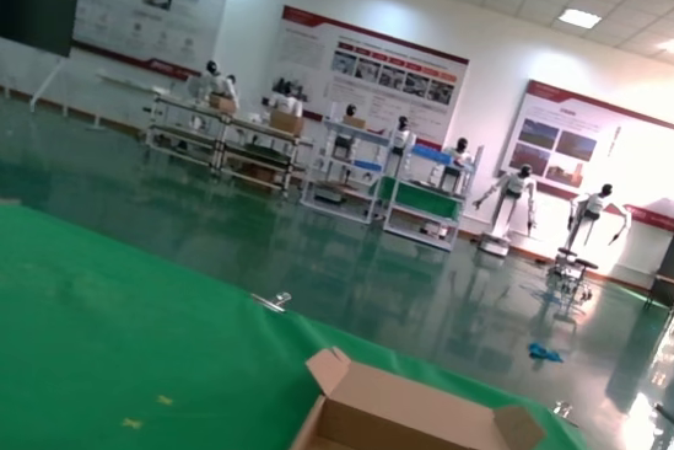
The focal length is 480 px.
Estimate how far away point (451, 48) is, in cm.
537.8
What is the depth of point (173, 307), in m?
0.727
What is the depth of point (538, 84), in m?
5.352
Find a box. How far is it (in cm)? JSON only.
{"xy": [285, 122], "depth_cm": 494.4}
